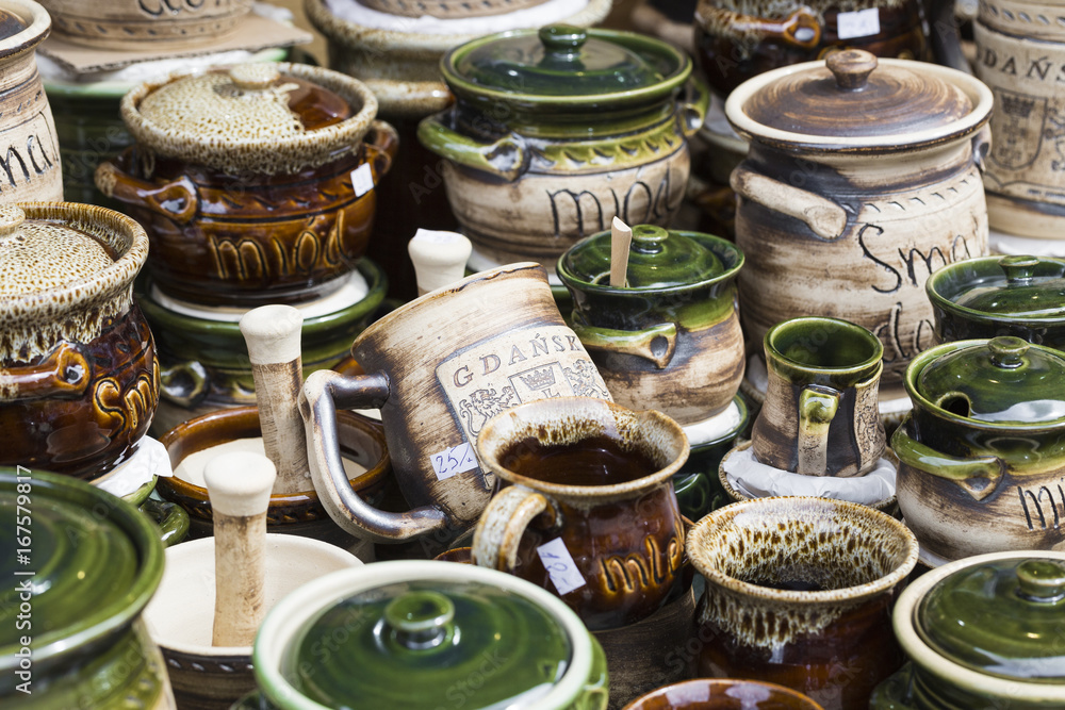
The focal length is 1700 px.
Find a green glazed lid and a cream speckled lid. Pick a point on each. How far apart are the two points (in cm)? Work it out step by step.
Green glazed lid: at (643, 261), depth: about 86.0 cm
Cream speckled lid: at (251, 116), depth: about 90.7 cm
Offset in the image plane: about 22.1 cm
Depth offset = 90.7 - 86.0 = 4.7 cm
Straight-line distance = sqrt(offset in the image plane^2 + depth offset^2) = sqrt(22.1^2 + 4.7^2) = 22.6 cm
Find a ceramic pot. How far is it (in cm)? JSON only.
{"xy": [856, 194], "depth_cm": 89.2}
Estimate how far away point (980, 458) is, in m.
0.750
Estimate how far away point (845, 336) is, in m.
0.842
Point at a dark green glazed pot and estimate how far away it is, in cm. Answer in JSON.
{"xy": [660, 320], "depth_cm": 84.5}
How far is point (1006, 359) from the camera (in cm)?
76.6
